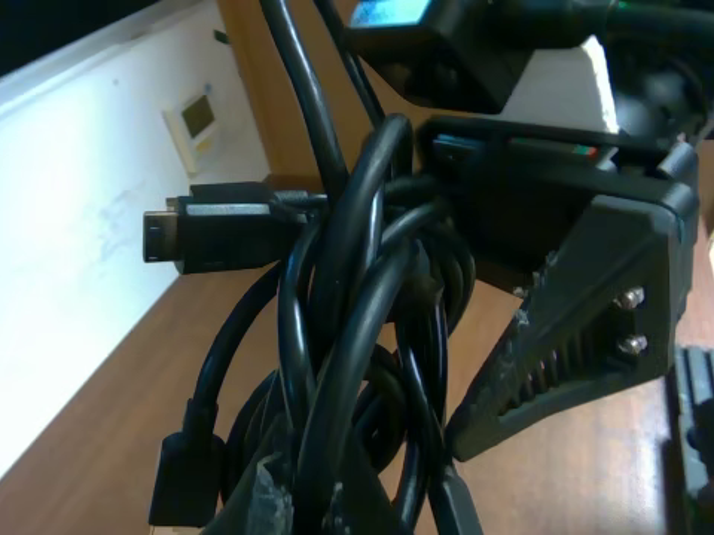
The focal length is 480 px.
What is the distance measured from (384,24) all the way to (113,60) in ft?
2.317

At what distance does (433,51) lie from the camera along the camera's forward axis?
133mm

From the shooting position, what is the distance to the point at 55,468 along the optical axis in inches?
23.23

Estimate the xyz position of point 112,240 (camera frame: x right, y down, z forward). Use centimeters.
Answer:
(-37.6, -4.2, 71.6)

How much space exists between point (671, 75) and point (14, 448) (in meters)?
0.772

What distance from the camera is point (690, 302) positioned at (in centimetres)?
65.2

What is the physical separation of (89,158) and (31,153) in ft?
0.282

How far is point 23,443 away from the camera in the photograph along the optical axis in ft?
2.014

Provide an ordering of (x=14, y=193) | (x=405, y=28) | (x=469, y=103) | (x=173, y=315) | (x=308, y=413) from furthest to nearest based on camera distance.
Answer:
(x=173, y=315)
(x=14, y=193)
(x=469, y=103)
(x=405, y=28)
(x=308, y=413)

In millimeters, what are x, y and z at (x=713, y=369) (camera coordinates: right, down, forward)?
(392, 112, 556)

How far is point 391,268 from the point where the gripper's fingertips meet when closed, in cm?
3.7

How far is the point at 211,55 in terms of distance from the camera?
0.881 meters

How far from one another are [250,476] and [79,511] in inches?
24.60

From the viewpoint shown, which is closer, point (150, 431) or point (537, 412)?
point (537, 412)

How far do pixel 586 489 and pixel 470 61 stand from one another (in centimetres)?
49.3

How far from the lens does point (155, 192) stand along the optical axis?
2.590ft

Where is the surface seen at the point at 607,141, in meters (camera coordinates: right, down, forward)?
(0.075, -0.038, 0.149)

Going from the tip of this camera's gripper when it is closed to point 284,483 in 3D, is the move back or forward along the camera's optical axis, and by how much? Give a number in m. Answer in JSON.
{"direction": "back", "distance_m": 0.023}

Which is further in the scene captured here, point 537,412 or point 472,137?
point 472,137

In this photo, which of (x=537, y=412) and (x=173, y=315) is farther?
(x=173, y=315)

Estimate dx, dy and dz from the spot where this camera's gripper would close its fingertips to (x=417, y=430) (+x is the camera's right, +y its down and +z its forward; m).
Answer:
(0.024, 0.010, 0.036)

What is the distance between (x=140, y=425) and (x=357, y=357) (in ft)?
2.102

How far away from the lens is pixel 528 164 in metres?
0.155

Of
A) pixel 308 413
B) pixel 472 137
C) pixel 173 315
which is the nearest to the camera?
pixel 308 413

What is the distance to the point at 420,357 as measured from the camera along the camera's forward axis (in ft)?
0.445

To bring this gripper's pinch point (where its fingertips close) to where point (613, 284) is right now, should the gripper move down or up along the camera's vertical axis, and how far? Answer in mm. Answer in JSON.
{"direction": "up", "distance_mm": 29}

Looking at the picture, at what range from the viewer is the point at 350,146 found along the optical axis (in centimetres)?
99.2
